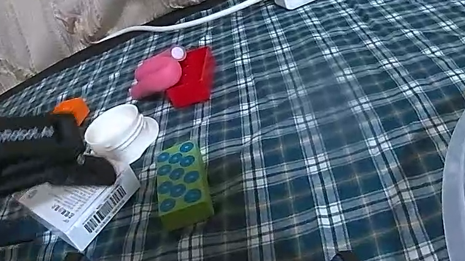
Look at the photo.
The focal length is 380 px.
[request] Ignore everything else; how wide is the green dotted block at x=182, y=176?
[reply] 1.2 inches
